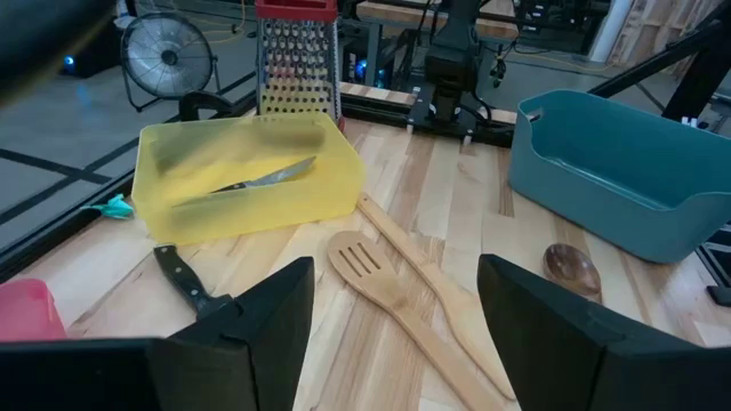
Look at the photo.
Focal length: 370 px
How much approach distance remains between the fingertips and the dark wooden spoon at (569,270)? Tell me briefly. -> About 26.5 centimeters along the axis.
How far would my fingertips travel in a straight line to get to the black-handled knife at (178,272)? Tell me briefly. -> roughly 32.9 centimeters
Determine how far the end effector tips are from the pale wooden spatula at (359,260). Tell me briefly. -> Close to 30.8 centimeters.
